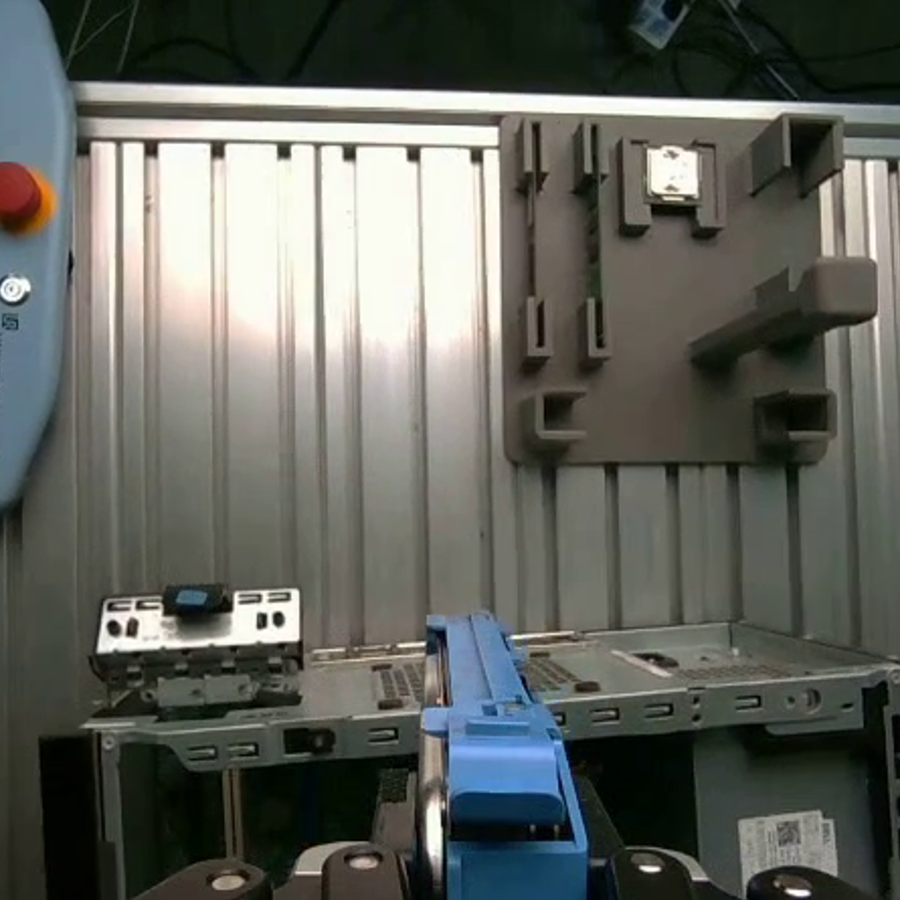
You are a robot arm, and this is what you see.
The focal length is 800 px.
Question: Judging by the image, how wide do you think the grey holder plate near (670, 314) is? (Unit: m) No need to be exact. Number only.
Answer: 0.21

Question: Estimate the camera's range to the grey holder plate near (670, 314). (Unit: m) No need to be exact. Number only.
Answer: 0.50

